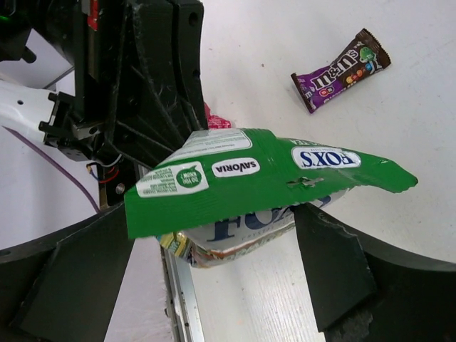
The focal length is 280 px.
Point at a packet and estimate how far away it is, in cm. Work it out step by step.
Pixel: (363, 58)
Opposite edges: (300, 95), (380, 45)
Apparent size = √((380 − 300)² + (95 − 45)²) = 94 px
True size ≈ 12.1 cm
Depth = focal length × true size ÷ apparent size = 280 × 12.1 ÷ 94 = 36.0 cm
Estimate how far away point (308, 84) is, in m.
0.39
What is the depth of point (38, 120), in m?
0.38
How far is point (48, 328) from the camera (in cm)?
7.7
